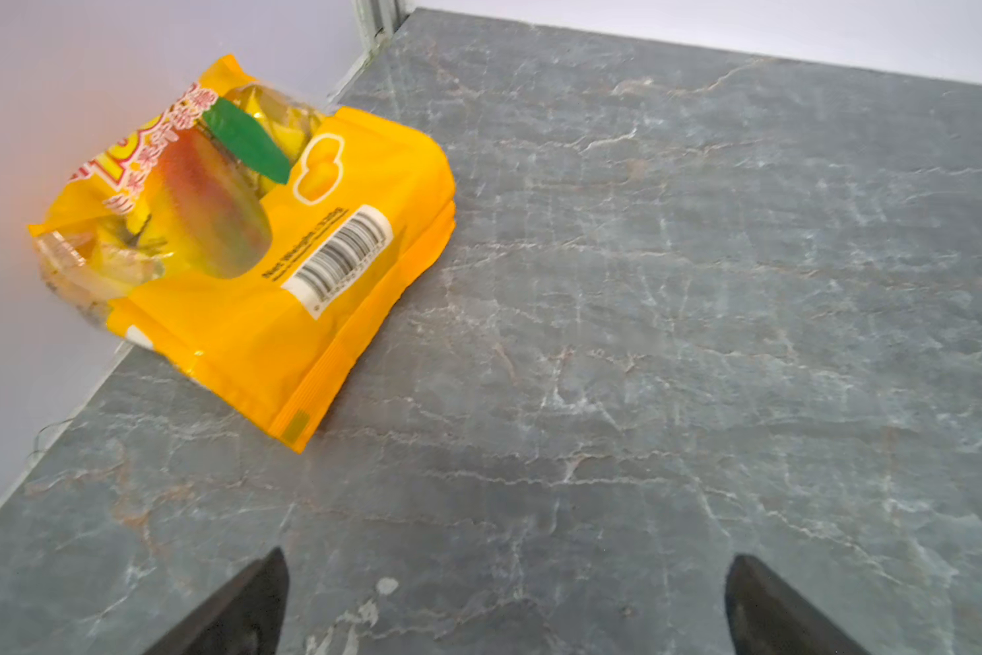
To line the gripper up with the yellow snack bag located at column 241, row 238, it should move 101 mm to the left and 38 mm up.
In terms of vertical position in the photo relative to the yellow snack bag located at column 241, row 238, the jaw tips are further down.
